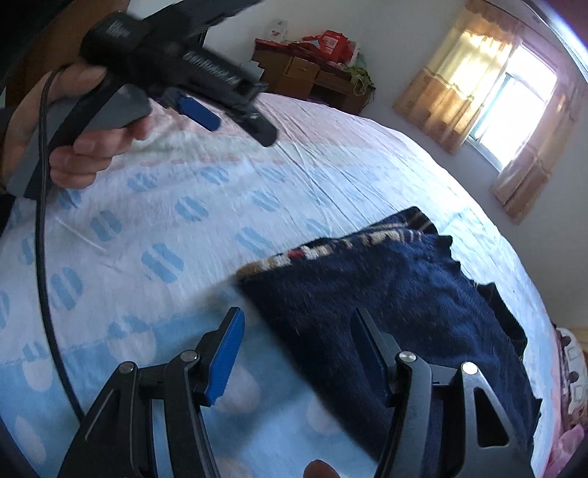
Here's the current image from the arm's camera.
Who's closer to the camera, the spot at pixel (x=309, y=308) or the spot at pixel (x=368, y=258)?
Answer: the spot at pixel (x=309, y=308)
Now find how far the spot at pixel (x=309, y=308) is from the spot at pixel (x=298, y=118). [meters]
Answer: 0.413 m
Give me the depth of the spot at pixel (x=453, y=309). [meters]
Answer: 0.178 m
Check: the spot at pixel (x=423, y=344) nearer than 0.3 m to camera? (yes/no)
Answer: yes
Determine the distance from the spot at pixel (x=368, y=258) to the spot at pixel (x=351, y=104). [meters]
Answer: 2.310 m
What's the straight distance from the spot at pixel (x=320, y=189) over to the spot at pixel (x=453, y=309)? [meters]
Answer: 0.198 m
